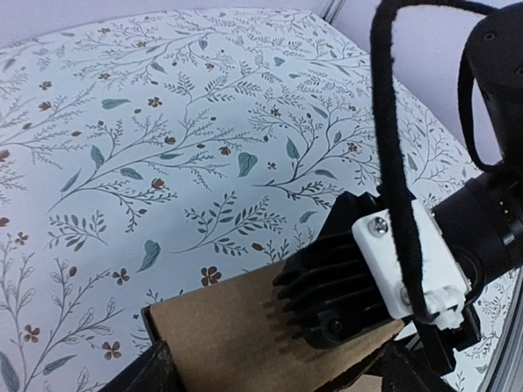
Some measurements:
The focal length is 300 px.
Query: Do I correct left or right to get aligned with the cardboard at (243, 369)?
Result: I'm going with left.
